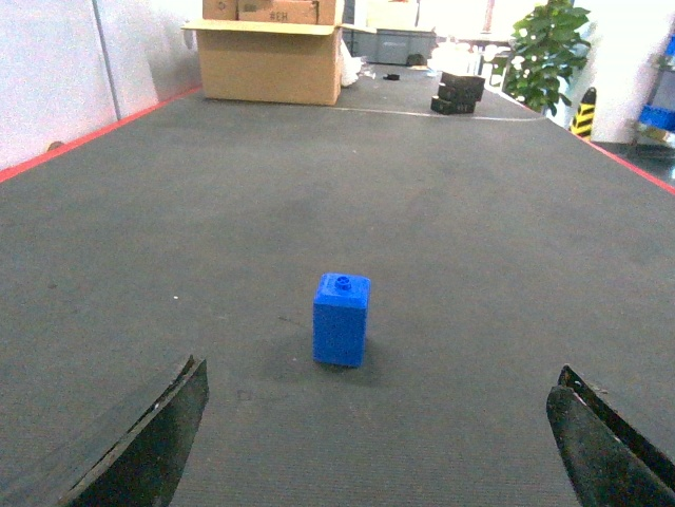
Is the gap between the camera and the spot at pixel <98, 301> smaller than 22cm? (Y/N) N
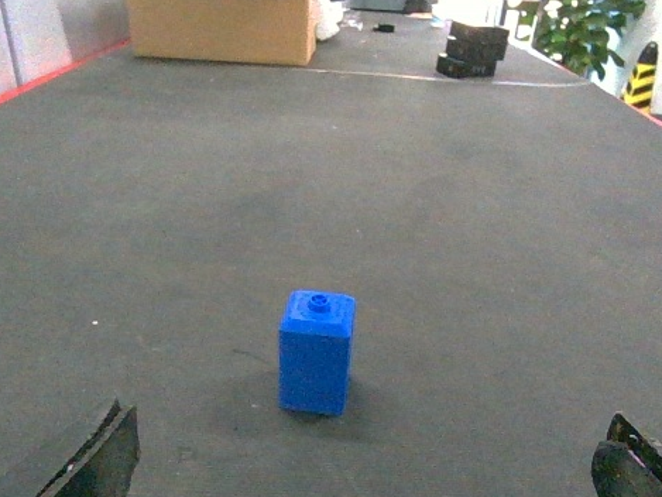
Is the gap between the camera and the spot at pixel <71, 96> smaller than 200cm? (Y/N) Y
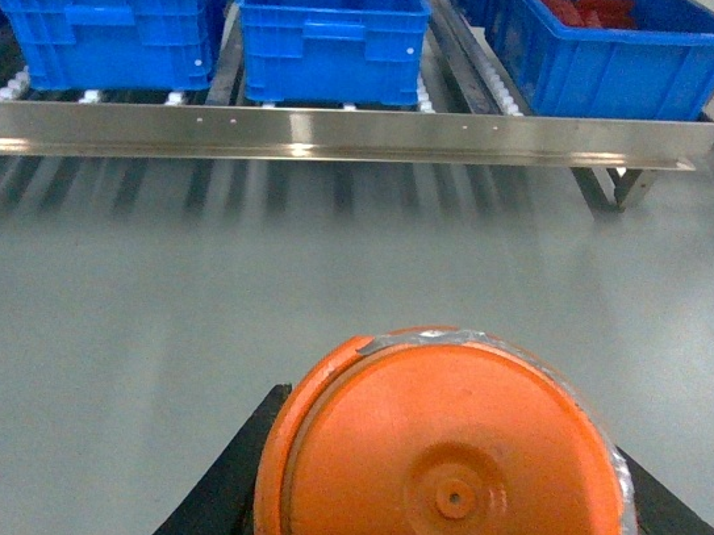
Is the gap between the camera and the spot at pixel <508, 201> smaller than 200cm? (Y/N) Y
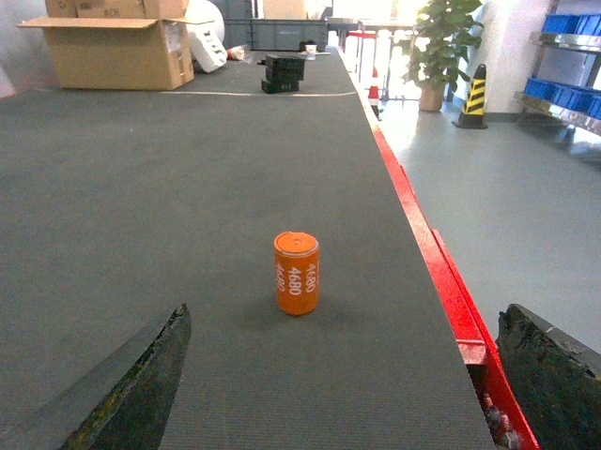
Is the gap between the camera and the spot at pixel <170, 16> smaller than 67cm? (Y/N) N
